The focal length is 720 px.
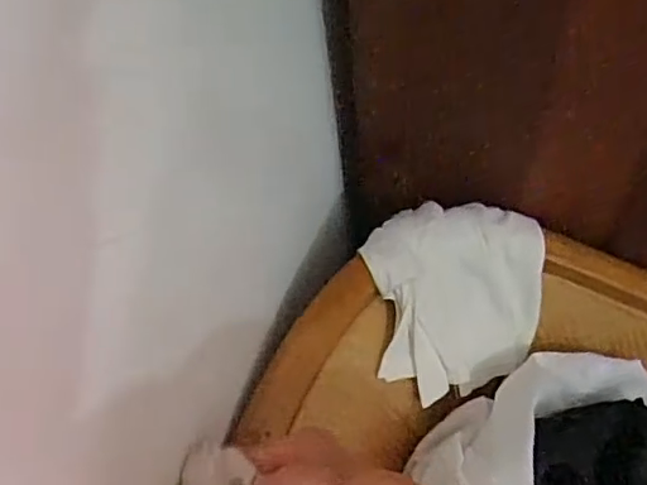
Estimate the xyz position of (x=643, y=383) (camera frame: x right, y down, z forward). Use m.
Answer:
(0.317, 0.139, 0.701)

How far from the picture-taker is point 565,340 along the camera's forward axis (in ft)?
2.332

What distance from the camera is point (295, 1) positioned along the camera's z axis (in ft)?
1.721

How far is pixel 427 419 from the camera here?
2.156ft

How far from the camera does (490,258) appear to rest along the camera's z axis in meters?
0.643

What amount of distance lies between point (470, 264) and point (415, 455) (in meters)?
0.181

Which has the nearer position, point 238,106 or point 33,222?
point 33,222

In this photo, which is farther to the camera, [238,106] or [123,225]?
[238,106]

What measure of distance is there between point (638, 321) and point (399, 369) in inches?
10.00

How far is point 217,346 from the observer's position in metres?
0.500

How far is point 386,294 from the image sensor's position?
604 millimetres

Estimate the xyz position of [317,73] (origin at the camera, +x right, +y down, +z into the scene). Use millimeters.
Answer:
(-5, -139, 590)

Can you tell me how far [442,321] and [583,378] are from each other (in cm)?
16.4

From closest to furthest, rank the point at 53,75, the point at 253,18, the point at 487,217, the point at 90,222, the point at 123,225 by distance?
the point at 53,75 → the point at 90,222 → the point at 123,225 → the point at 253,18 → the point at 487,217

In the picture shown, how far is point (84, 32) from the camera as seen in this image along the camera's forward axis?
0.891 ft

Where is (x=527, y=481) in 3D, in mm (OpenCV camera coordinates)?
(164, 193, 573)

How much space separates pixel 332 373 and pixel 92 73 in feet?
1.229

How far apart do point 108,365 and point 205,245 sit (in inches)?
5.03

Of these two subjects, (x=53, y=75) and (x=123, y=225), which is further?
(x=123, y=225)

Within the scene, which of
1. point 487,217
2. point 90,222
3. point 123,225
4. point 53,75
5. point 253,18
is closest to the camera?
point 53,75

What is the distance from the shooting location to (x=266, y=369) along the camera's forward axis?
55.2cm

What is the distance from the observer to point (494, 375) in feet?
2.266
